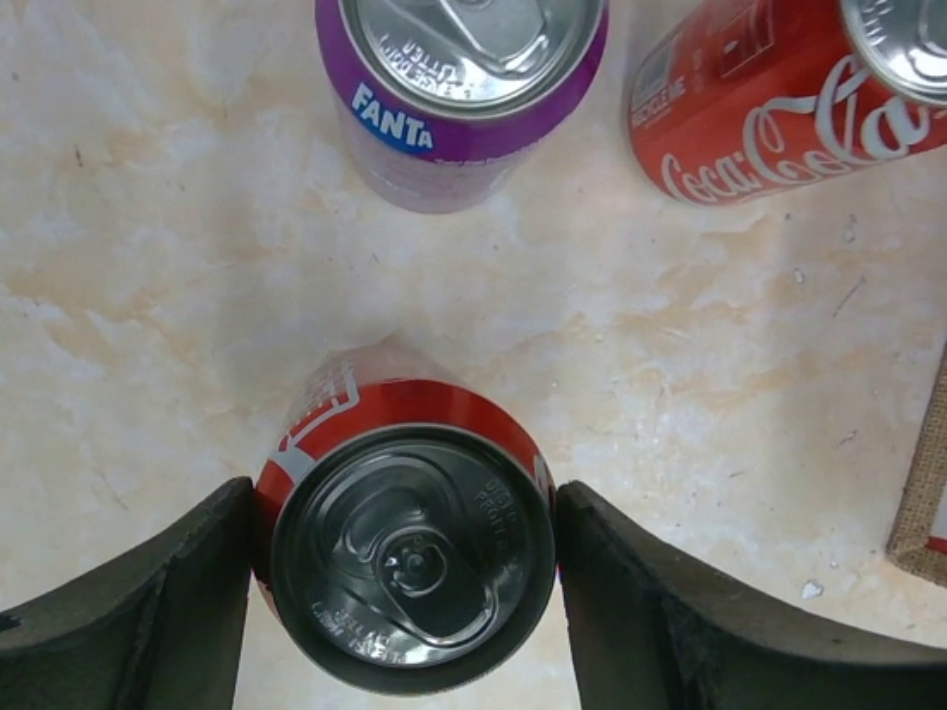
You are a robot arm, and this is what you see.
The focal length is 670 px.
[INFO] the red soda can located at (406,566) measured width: 0.06 metres
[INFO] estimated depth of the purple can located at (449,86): 0.14 metres
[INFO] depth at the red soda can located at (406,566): 0.13 metres
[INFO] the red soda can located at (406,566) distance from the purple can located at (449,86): 0.10 metres
